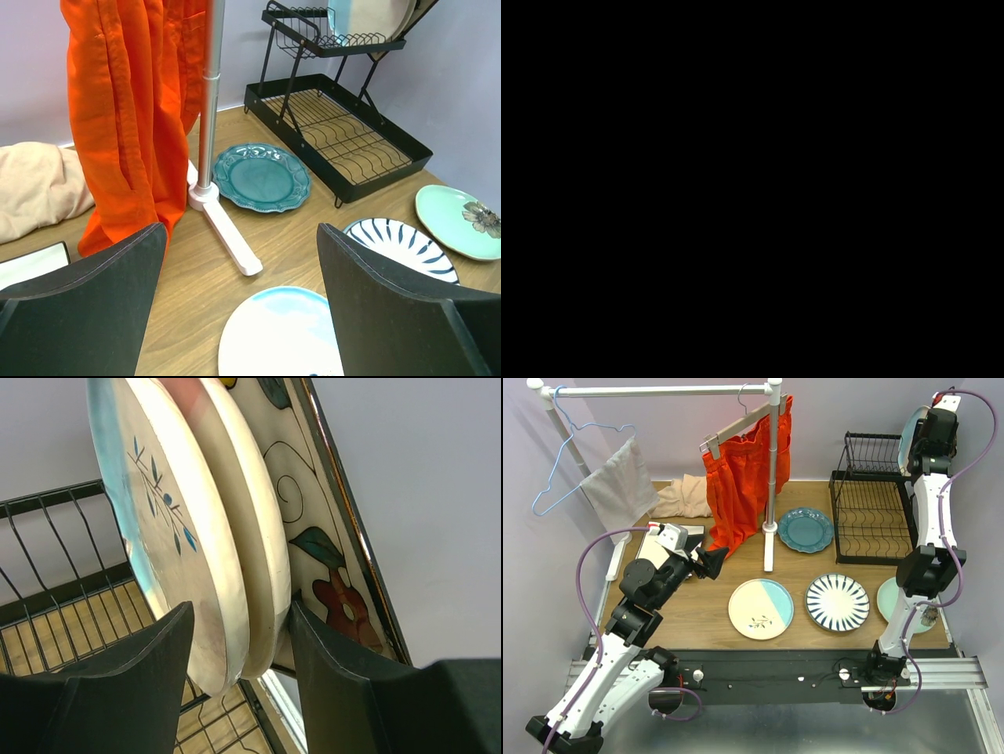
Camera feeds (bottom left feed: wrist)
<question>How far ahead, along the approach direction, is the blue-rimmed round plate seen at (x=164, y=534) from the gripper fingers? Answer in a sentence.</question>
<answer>The fingertips would draw level with the blue-rimmed round plate seen at (x=164, y=534) after a forward move of 0.049 meters.</answer>
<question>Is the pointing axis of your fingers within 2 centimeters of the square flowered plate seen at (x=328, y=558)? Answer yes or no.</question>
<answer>No</answer>
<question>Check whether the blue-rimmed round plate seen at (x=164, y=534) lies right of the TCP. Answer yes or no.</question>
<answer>No</answer>
